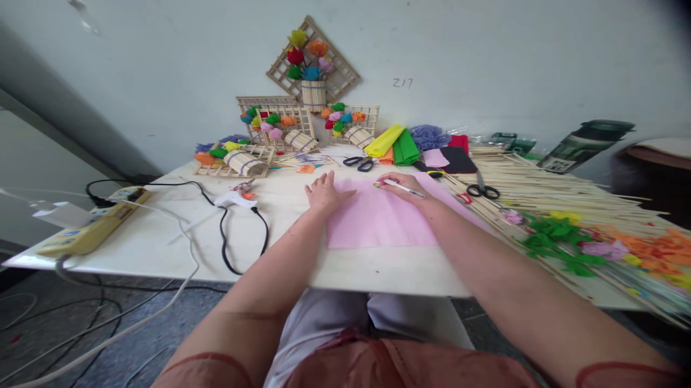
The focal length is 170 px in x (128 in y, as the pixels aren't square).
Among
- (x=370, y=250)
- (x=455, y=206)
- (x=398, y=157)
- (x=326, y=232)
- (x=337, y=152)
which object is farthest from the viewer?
(x=337, y=152)

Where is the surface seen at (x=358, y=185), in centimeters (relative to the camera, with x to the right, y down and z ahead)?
(5.1, -2.5, 44.7)

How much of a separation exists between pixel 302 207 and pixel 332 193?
0.320ft

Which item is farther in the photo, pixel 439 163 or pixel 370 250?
pixel 439 163

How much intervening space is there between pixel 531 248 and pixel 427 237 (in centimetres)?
16.0

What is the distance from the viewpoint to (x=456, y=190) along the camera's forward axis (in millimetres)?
426

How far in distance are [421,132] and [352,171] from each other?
321 millimetres

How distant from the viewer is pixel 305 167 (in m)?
0.538

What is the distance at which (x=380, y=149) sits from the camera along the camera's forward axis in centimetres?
54.1

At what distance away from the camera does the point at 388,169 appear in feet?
1.733

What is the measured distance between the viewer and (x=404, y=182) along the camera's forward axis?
1.155 feet

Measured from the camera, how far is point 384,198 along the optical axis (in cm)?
40.3

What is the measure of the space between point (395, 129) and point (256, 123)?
20.16 inches

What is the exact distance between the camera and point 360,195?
1.344 ft

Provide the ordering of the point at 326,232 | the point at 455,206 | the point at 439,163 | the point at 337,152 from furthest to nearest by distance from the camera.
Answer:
the point at 337,152
the point at 439,163
the point at 455,206
the point at 326,232

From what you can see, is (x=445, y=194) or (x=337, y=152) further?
(x=337, y=152)

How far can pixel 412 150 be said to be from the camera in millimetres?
535

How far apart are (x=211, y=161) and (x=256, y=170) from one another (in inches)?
4.52

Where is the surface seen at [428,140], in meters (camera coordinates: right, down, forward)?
(0.309, -0.241, 0.588)

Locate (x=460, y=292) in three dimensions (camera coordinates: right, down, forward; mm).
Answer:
(169, 187, 236)

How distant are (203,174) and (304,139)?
0.336 metres

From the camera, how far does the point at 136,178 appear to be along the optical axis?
3.417 feet
